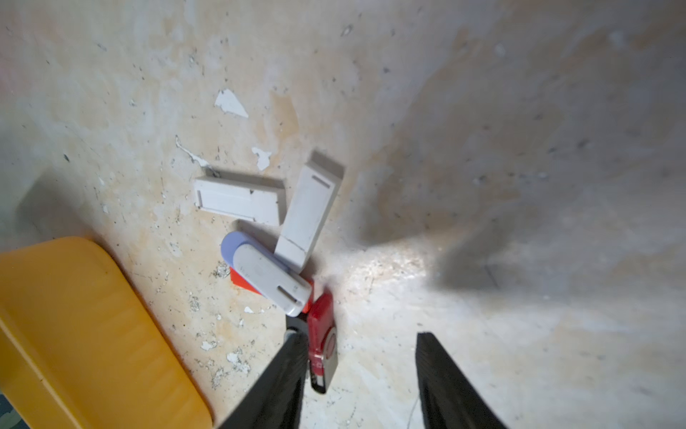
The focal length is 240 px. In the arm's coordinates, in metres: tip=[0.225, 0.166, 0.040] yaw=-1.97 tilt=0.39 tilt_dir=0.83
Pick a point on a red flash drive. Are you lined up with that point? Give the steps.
Red flash drive: at (320, 317)
Going straight down, the gripper lands at: (374, 294)
Error right in the picture: about -0.024 m
Error up in the picture: about -0.010 m
Picture right, in the arm's axes = (cos(yaw), sin(yaw)) = (cos(-1.97), sin(-1.97)) = (-0.389, -0.921)
Picture up, in the arm's axes = (-sin(yaw), cos(yaw)) = (0.921, -0.389)
Move = error right * picture right + error up * picture up = -0.024 * (-0.389, -0.921) + (-0.010) * (0.921, -0.389) = (0.000, 0.026) m
Target = tip + move = (0.225, 0.166) + (0.000, 0.026) = (0.225, 0.192) m
Length of the move = sqrt(0.000^2 + 0.026^2) = 0.026 m
Lined up (within 0.02 m)? 0.026 >= 0.02, so no
